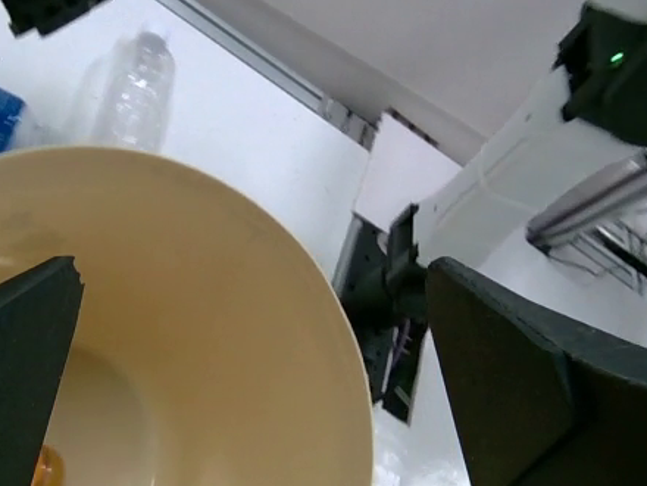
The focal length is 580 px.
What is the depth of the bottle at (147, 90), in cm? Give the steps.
True size ≈ 6.5 cm
Edges: (107, 81), (169, 96)
Apparent size = √((169 - 107)² + (96 - 81)²) = 64 px
Depth = focal length × true size / apparent size = 580 × 6.5 / 64 = 58.9 cm
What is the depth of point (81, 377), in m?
0.443
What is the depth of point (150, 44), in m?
0.638
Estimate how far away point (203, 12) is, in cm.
73.5
